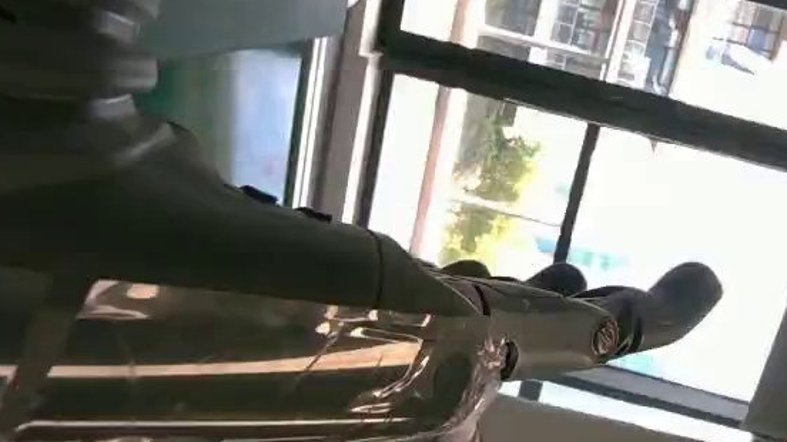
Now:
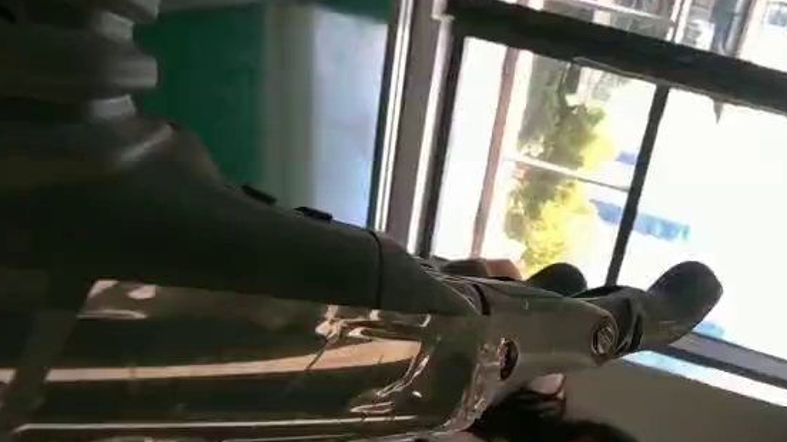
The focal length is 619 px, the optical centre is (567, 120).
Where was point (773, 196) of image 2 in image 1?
[703, 229]
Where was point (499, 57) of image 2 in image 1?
[432, 93]
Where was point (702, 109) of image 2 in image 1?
[633, 144]
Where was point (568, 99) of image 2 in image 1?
[505, 130]
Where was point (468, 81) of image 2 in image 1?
[396, 118]
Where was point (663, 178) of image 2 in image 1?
[596, 213]
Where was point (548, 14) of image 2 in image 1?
[481, 53]
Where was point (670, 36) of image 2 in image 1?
[603, 74]
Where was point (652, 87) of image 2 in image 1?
[583, 125]
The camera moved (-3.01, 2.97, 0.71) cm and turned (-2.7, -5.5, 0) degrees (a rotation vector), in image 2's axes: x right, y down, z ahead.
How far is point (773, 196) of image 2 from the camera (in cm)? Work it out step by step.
Match in image 1: (703, 229)
Lens distortion: small
Without the rotation = (703, 229) rotated by (2.7, 5.5, 0) degrees = (766, 202)
Disparity in x = 766 - 773 = -7 px, too small to triangulate
Depth ≈ 276.5 cm
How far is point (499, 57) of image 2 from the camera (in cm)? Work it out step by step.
Match in image 1: (432, 93)
Lens distortion: small
Without the rotation = (432, 93) rotated by (2.7, 5.5, 0) degrees = (493, 64)
Disparity in y = 64 - 57 = 7 px, too small to triangulate
Depth ≈ 283.3 cm
